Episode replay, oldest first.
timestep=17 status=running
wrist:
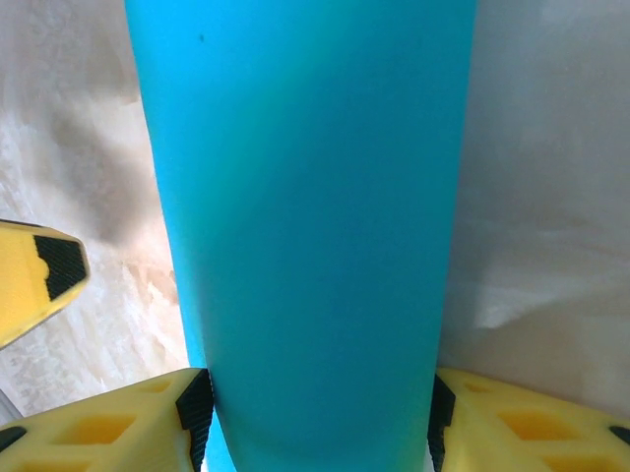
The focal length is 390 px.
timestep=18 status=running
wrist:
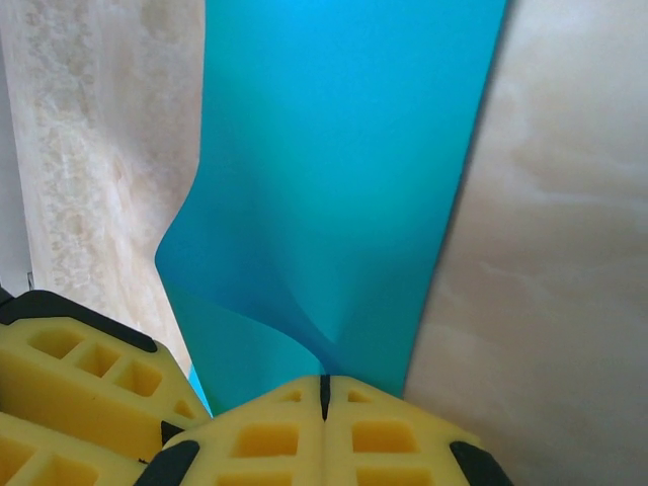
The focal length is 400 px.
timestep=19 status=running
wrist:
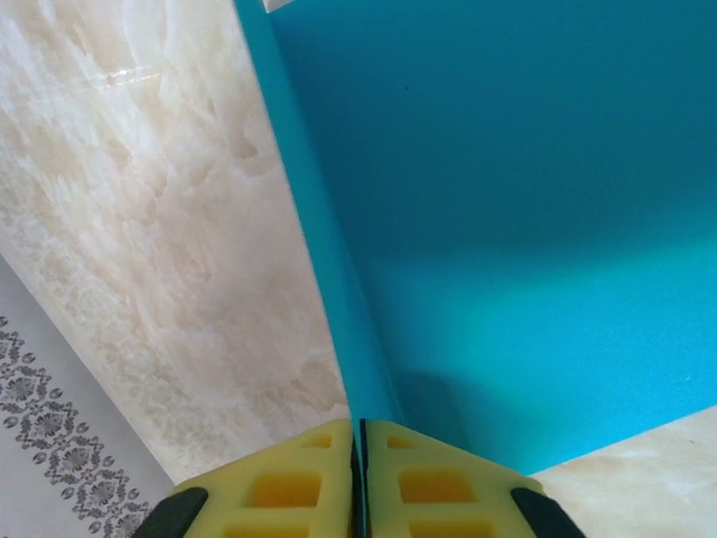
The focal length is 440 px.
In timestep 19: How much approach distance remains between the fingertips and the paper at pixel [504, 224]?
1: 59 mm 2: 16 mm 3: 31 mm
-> 3
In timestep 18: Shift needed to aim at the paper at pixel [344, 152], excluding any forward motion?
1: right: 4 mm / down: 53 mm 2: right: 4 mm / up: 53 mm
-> 2
